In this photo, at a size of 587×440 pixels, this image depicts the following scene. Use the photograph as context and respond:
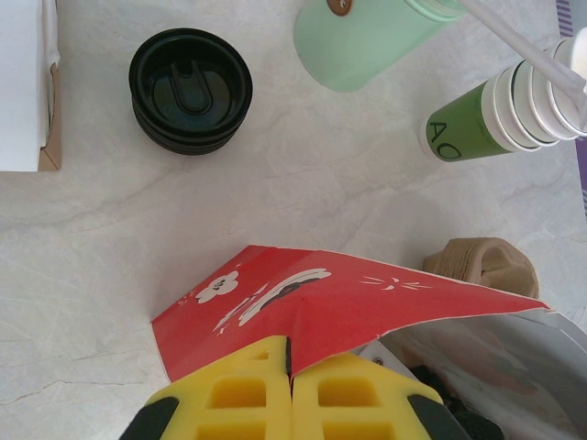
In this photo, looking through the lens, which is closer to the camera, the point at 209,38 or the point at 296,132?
the point at 209,38

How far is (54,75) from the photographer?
0.24 metres

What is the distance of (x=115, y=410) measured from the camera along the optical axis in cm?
27.9

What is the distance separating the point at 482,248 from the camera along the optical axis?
0.34m

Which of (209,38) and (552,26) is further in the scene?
(552,26)

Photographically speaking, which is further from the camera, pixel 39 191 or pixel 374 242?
pixel 374 242

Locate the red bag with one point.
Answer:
(312, 303)

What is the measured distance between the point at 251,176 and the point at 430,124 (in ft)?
0.75

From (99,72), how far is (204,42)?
95 millimetres

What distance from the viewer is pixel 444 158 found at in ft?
1.40

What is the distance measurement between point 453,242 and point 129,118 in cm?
33.5

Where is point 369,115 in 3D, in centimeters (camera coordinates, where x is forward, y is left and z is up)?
(41.0, -9.2, 12.0)

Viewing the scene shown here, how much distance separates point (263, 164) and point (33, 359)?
0.795 feet

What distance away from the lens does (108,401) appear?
27.8 cm

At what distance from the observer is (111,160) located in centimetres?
29.3

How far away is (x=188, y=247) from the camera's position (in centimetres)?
31.3

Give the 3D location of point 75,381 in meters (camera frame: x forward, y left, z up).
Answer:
(0.270, 0.161, -0.122)

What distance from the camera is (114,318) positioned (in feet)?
0.93
